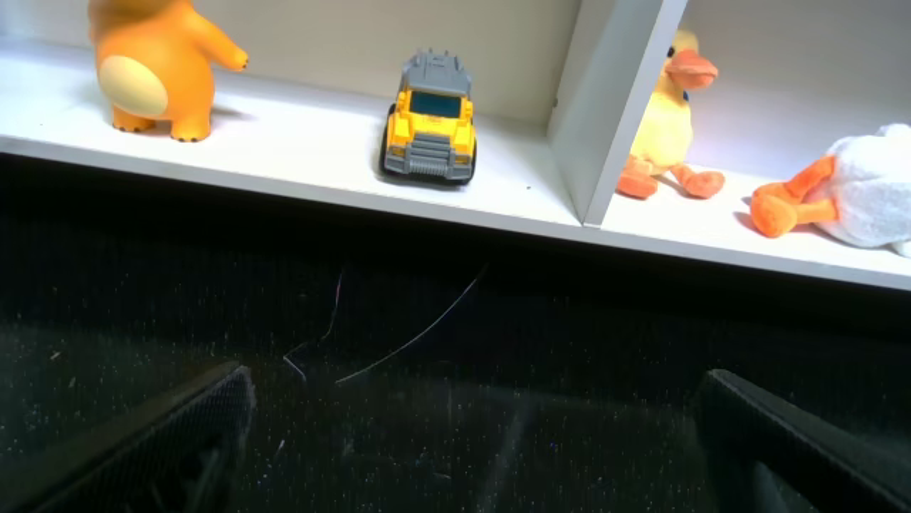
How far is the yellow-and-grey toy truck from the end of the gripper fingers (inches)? About 9.8 inches
